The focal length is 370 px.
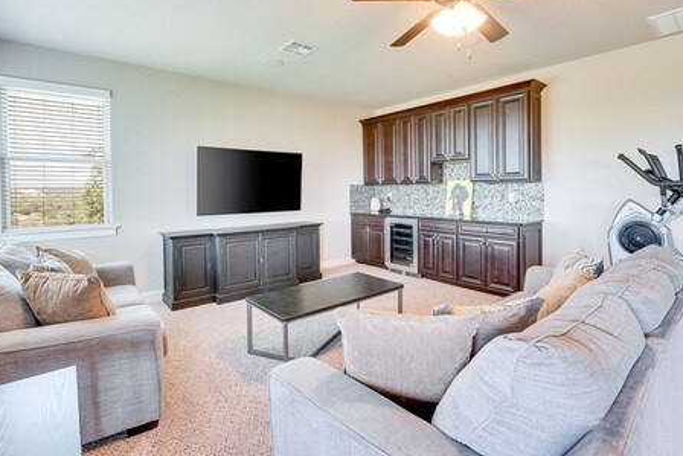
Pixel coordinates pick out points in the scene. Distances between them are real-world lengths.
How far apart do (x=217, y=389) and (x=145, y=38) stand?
2971mm

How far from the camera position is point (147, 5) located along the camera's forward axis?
2598mm

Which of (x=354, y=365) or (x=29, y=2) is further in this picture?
(x=29, y=2)

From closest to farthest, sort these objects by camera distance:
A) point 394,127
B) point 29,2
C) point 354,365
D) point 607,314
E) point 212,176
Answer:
1. point 607,314
2. point 354,365
3. point 29,2
4. point 212,176
5. point 394,127

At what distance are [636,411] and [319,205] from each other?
16.3 ft

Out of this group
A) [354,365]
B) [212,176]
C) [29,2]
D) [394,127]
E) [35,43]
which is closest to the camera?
[354,365]

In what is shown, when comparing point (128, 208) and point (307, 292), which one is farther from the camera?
point (128, 208)

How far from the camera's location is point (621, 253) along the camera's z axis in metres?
3.32

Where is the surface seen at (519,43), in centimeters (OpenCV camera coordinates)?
(170, -177, 337)

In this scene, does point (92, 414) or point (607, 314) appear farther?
point (92, 414)

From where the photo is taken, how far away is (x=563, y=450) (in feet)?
2.82

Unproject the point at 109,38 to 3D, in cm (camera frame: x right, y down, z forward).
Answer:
(-208, -170, 318)

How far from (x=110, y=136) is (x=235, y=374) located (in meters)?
2.88

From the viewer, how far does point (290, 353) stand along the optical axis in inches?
111

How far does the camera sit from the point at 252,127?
15.8ft

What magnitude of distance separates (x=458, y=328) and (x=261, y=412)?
1472 millimetres

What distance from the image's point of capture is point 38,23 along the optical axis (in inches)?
113

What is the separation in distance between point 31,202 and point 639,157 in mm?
5928

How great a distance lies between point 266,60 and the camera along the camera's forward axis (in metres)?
3.71

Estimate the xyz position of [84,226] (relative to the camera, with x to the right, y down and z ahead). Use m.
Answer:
(-2.59, -0.04, 3.76)

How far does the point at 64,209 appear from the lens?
3.68 m

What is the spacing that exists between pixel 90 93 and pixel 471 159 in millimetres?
4303

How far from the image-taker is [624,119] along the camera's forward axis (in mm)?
3653
